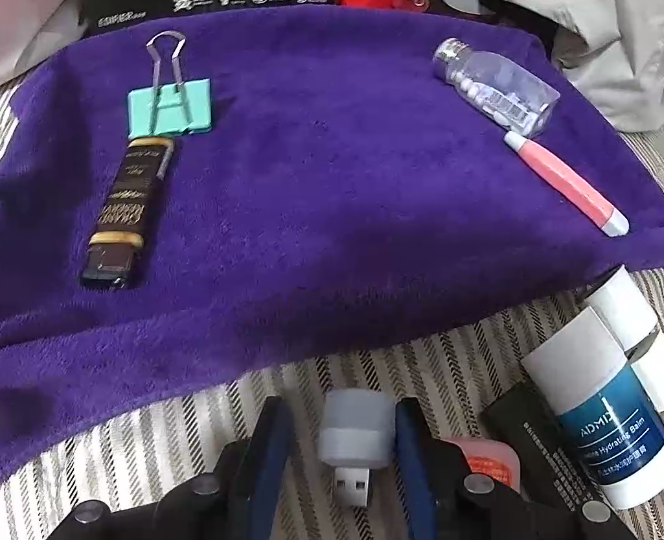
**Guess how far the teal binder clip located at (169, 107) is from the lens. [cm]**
Roughly 17.5 cm from the viewpoint.

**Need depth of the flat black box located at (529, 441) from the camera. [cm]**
Maybe 11.7 cm.

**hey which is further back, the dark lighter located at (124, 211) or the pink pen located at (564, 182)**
I'd go with the pink pen.

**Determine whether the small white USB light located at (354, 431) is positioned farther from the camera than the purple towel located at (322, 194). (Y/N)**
N

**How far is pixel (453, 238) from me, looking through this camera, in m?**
It's about 0.167 m away.

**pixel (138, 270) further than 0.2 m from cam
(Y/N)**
N

